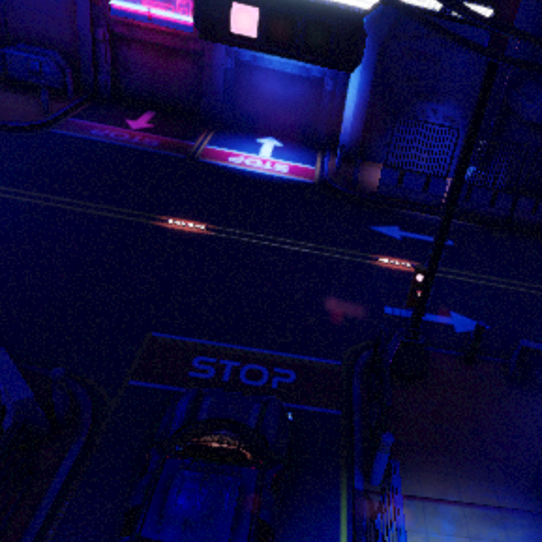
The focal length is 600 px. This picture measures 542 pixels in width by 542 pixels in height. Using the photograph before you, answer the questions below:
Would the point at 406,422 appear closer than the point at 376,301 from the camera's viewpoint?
Yes

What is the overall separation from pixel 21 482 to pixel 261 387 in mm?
4709

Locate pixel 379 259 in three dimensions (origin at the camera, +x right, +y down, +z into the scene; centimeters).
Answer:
(337, -26, 1843)

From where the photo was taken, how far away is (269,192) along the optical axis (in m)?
22.3

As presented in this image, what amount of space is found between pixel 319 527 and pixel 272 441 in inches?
64.8

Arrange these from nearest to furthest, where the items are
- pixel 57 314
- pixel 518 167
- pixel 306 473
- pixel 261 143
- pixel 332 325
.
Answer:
pixel 306 473 < pixel 57 314 < pixel 332 325 < pixel 518 167 < pixel 261 143

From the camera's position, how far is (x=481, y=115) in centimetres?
1065

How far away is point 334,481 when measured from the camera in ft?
32.7

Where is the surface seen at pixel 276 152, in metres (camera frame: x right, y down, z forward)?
(0.43, -4.58, 26.50)

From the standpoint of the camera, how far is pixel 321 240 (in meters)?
19.2

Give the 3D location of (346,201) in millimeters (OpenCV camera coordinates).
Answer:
(2842, -2354, 22650)

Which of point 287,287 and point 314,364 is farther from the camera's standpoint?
point 287,287

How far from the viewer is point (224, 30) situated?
10518 millimetres

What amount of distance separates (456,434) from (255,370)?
4.37 metres

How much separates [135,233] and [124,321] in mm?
4547

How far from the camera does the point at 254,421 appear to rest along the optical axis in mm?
9386

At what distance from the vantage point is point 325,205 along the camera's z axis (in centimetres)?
2199

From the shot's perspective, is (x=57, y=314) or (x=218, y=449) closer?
(x=218, y=449)

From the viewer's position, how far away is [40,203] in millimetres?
18626

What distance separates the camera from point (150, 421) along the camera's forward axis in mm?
10913

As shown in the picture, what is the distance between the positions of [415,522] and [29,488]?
592 cm

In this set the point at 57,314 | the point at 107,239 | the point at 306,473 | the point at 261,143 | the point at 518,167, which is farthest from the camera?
the point at 261,143

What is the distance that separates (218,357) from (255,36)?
5996 millimetres
